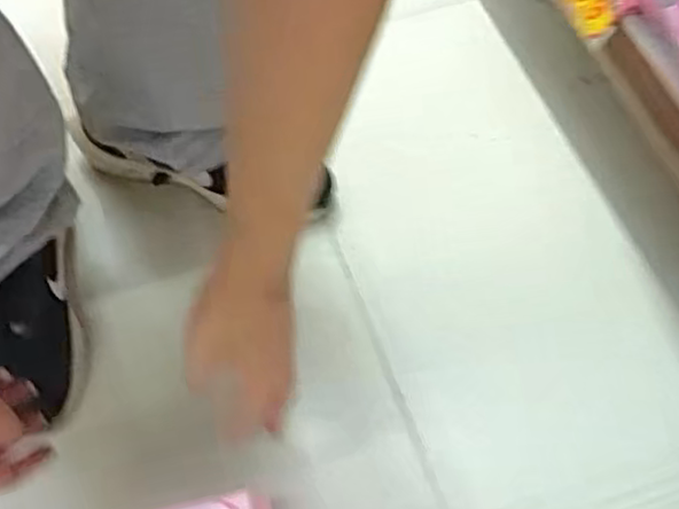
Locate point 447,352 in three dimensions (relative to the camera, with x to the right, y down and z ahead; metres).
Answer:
(0.104, 0.098, 0.734)

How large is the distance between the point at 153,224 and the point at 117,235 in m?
0.04

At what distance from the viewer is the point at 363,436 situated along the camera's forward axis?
681 mm

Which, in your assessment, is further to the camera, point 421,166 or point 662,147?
point 421,166

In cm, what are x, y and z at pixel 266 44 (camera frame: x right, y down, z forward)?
(-3.2, -8.9, 32.7)

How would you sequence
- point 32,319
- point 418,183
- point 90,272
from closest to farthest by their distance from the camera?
point 32,319, point 90,272, point 418,183

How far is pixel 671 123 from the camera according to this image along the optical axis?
0.69 meters

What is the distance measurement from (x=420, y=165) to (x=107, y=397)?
0.43 metres

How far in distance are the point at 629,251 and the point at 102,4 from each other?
1.856 ft

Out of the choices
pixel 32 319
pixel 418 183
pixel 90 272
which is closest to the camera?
pixel 32 319

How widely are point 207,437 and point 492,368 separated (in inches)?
11.49

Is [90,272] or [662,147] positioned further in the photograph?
[90,272]

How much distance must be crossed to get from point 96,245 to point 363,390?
1.069ft

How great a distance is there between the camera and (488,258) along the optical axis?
31.90 inches

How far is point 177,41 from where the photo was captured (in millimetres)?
662

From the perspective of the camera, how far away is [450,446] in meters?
0.68

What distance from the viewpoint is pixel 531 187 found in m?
0.86

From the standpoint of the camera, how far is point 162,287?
2.592 feet

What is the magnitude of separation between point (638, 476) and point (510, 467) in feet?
0.38

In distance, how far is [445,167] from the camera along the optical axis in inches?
34.16

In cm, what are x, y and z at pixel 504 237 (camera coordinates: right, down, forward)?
(17.6, -1.5, 82.8)

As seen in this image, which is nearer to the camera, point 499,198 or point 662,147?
point 662,147

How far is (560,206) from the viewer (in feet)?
2.78
